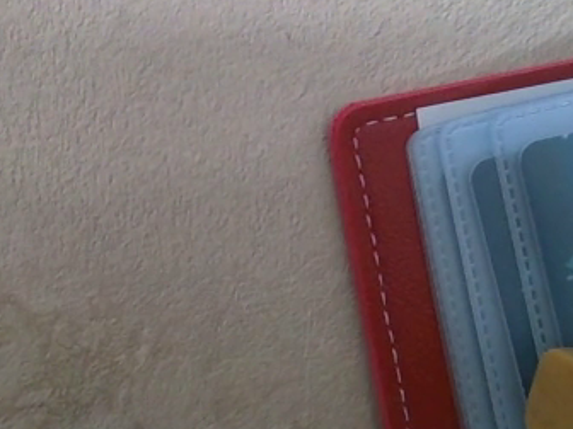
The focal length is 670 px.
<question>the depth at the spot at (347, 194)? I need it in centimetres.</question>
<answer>10.2 centimetres</answer>
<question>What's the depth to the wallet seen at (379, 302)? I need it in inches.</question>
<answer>4.1 inches</answer>
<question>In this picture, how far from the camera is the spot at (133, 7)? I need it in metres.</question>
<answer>0.092 metres</answer>
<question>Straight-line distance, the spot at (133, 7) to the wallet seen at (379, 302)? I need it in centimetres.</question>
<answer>5.7 centimetres</answer>
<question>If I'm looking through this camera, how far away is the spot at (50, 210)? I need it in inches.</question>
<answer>3.7 inches</answer>
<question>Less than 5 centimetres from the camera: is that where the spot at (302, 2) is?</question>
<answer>No</answer>
